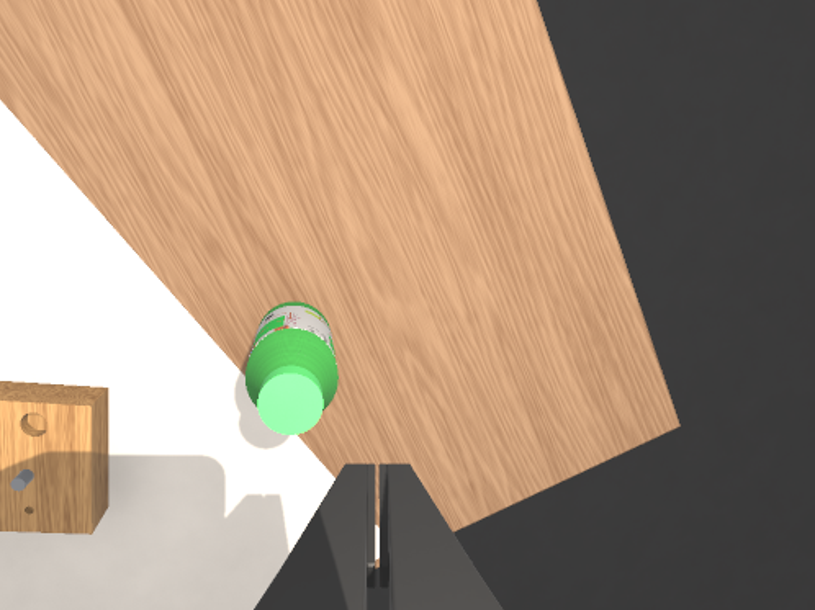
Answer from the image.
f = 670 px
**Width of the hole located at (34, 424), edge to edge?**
around 0.6 inches

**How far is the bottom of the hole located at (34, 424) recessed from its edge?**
around 0.4 inches

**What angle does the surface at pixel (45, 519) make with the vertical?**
around 90°

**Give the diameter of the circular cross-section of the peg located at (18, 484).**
around 0.3 inches

